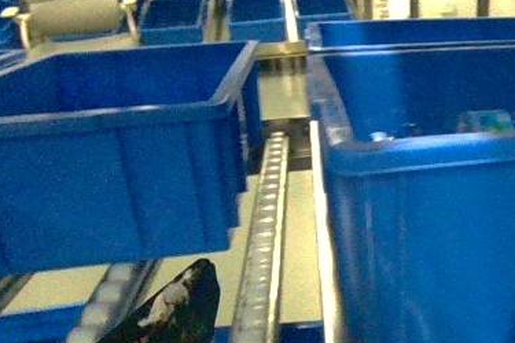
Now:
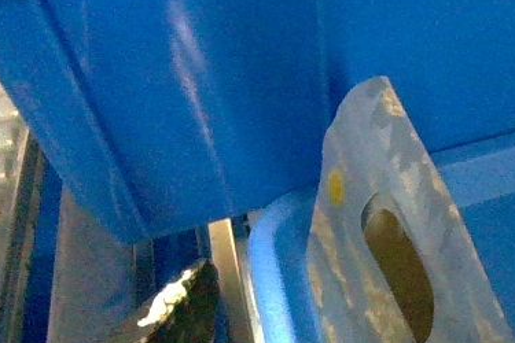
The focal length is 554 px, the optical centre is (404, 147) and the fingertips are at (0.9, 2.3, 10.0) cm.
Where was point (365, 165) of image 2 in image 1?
out of view
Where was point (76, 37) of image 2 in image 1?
[415, 205]
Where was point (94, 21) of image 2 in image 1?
[428, 195]
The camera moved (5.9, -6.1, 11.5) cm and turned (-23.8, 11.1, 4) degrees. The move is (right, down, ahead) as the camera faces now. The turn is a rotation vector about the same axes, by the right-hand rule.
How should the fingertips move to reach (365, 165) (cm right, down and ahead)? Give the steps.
Same point in image 1: out of view, so can't triangulate
Depth by eye: about 16.5 cm
Right of the camera = (x - centre x) * depth / focal length = (365 - 404) * 16.5 / 554 = -1.2 cm
Down from the camera = (y - centre y) * depth / focal length = (165 - 147) * 16.5 / 554 = 0.5 cm
From the fingertips = (right, down, depth) - fingertips = (-1.2, 0.5, 16.5) - (0.9, 2.3, 10.0) = (-2.1, -1.8, 6.5) cm
Would the fingertips close on that exact spot? no
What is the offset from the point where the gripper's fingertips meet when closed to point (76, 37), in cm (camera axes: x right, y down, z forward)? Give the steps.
Same point in image 1: (415, 205)
Lens distortion: small
Without the rotation = (415, 205) rotated by (23.8, -11.1, -4) degrees = (299, -30)
Shift in x = 299 - 76 = 223 px
Pixels from centre = 299 - 404 = -105 px
Depth = (focal length * move right - pixels from centre * move ahead) / shift = (554 * 5.9 - (-105) * 11.5) / 223 = (3268.6 - (-1207.5)) / 223 = 4476.1 / 223 = 20.1 cm
Right of the camera: about -12.1 cm
Down from the camera: about -4.0 cm
From the fingertips = (right, down, depth) - fingertips = (-12.1, -4.0, 20.1) - (0.9, 2.3, 10.0) = (-13.0, -6.3, 10.1) cm
Would the fingertips close on that exact spot? no
